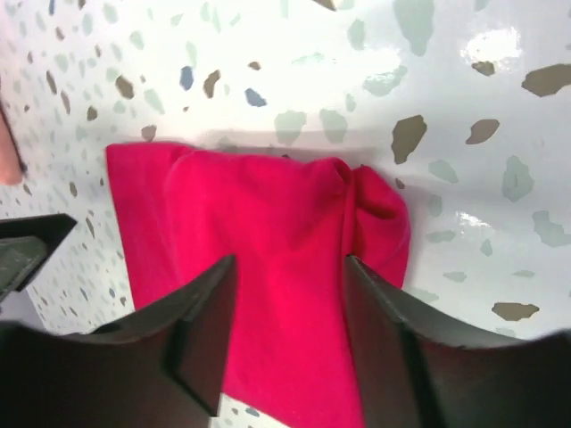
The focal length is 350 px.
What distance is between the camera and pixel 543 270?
0.157 metres

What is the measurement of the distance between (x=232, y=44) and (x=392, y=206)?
12.8cm

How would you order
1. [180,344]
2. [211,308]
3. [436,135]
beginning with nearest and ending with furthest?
[180,344]
[211,308]
[436,135]

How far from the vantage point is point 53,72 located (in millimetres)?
310

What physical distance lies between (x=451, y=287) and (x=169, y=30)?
0.227 meters

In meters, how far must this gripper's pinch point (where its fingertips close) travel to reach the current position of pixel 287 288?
0.072

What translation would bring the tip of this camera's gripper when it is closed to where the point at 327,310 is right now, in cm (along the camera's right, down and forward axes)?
(2.1, 3.4, 4.9)

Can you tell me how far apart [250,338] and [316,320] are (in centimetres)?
6.3

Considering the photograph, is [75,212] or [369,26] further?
[75,212]

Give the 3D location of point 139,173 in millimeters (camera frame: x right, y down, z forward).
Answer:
(-116, -35, 265)

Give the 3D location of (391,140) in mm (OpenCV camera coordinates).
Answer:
(48, -39, 171)

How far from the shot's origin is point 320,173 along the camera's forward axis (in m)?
0.175

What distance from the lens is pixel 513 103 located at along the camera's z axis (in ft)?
0.456

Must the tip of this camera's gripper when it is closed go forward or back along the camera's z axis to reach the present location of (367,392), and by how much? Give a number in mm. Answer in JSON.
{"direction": "back", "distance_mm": 50}

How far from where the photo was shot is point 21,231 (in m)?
0.255

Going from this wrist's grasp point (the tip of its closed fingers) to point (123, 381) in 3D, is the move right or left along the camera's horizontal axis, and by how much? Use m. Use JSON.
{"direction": "left", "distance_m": 0.024}

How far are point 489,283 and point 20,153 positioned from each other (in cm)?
50.0

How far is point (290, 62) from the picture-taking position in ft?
0.604

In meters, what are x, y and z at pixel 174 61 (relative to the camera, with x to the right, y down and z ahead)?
(-0.077, -0.103, 0.227)

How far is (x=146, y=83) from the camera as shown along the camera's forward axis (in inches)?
9.83

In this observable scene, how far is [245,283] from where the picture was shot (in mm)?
232

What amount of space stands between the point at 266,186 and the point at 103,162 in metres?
0.209

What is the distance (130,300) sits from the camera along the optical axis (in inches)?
16.04

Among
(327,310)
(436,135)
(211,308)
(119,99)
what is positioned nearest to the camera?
(211,308)

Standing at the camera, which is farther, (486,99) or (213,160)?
(213,160)

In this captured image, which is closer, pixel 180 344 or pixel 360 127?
pixel 180 344

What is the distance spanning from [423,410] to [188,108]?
0.741ft
